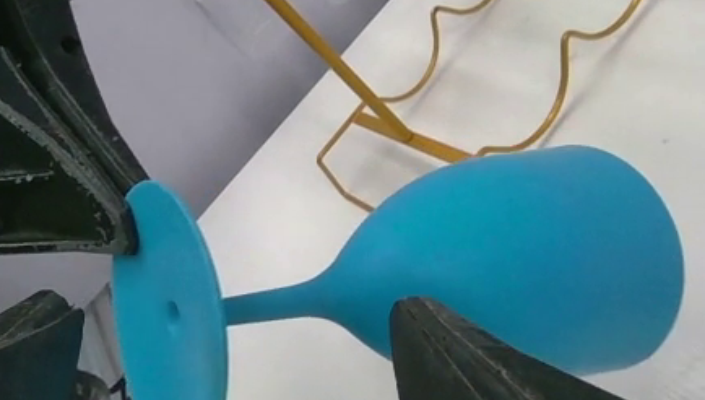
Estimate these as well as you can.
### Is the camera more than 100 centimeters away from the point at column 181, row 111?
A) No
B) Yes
A)

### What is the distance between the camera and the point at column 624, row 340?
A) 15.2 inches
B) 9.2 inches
B)

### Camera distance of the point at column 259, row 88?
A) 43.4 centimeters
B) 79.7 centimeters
B)

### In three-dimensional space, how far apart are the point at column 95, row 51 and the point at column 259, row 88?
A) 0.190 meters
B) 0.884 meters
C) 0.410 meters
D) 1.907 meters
A)

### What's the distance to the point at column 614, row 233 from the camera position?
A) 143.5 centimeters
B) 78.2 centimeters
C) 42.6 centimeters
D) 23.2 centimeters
D)

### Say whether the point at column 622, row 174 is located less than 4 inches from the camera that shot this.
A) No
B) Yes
A)

